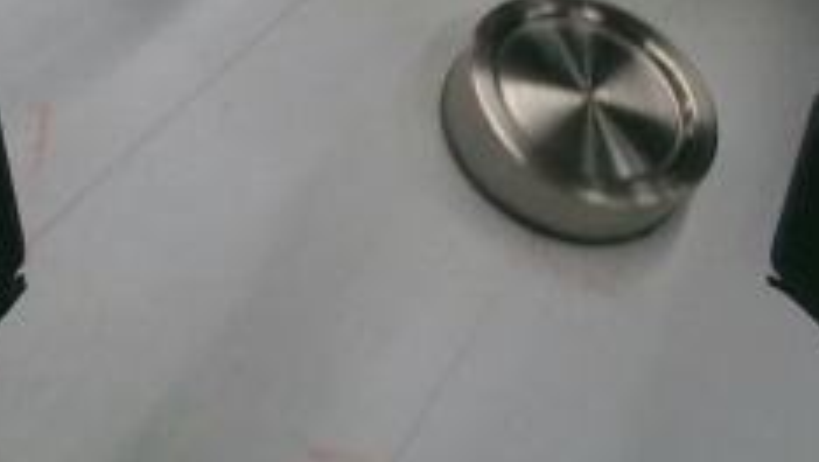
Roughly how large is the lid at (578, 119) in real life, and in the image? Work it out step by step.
Physical span ≈ 6.8 cm
Endpoints: (464, 51), (695, 189)
Apparent span = √((695 − 464)² + (189 − 51)²) = 269 px
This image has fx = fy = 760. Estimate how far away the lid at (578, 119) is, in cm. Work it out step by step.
Distance = focal length × physical span ÷ apparent span = 760 × 6.8 ÷ 269 = 19.2 cm
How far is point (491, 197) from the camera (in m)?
0.198
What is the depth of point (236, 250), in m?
0.175
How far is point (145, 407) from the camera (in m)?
0.152
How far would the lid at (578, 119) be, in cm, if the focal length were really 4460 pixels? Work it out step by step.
Distance = focal length × physical span ÷ apparent span = 4460 × 6.8 ÷ 269 = 112.7 cm
